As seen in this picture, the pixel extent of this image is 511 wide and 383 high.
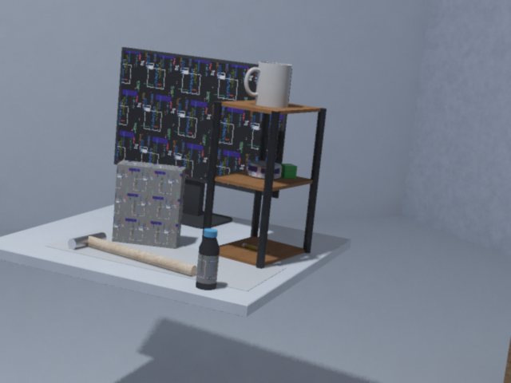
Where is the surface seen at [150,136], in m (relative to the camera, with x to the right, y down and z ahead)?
(-0.311, -0.162, 2.670)

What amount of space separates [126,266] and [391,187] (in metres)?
4.463

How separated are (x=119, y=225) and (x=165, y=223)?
119 millimetres

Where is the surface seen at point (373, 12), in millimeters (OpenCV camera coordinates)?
(779, -1186, 5965)

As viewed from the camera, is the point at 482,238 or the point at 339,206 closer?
the point at 482,238

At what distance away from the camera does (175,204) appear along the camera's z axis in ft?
7.408

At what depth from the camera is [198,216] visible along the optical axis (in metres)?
2.627

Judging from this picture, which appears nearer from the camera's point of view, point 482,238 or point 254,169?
point 254,169

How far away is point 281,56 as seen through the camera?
568.4 centimetres

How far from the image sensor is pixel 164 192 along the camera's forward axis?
2.255 m

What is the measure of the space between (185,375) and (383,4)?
3.505m

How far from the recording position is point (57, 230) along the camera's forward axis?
2348 millimetres

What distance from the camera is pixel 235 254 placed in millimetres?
2249

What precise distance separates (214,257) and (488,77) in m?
4.155

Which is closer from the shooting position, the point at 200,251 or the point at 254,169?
the point at 200,251

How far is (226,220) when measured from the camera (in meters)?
2.614

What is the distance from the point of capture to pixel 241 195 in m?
5.756
